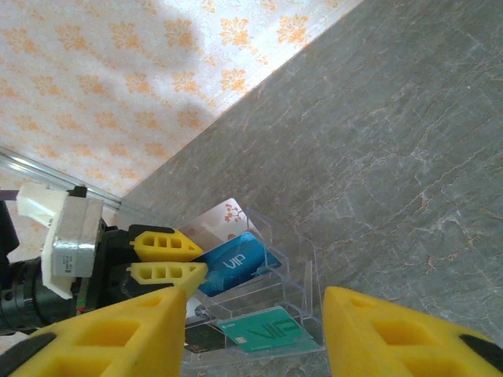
Prompt: How far are the tips of the gripper jaws from the bright blue card at (235, 265)?
Response: 192 millimeters

Prompt: Forward gap along the tool axis between gripper tips and the teal-green card at (262, 330)?
Response: 125 millimeters

Prompt: To aim straight at the teal-green card at (262, 330), how far up or down in the gripper's own frame should the gripper travel?
Response: 168 millimeters down

Prompt: How far left/right must the TCP travel to sit in line with the teal-green card at (262, 330)?
Response: 7 millimeters right

